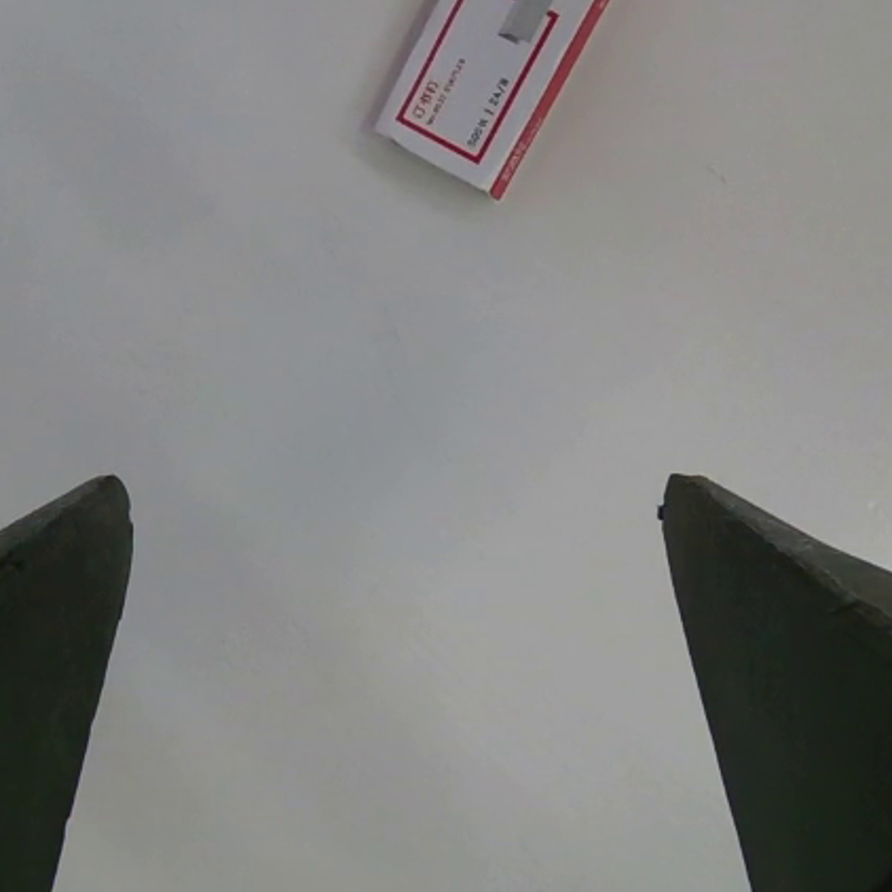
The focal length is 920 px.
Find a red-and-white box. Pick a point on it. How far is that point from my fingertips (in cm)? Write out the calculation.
Where the fingertips would meet: pixel (396, 498), depth ≈ 14.9 cm
Red-and-white box: pixel (499, 47), depth ≈ 24.1 cm
Forward = object depth - fingertip depth = 24.1 - 14.9 = 9.2 cm
Right of the fingertips ≈ 2.6 cm
Down from the fingertips ≈ -10.9 cm
Distance = √(forward² + right² + down²) = √(9.2² + 2.6² + (-10.9)²) = 14.5 cm
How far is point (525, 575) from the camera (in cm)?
26.0
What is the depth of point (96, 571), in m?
0.131
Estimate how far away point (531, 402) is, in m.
0.255
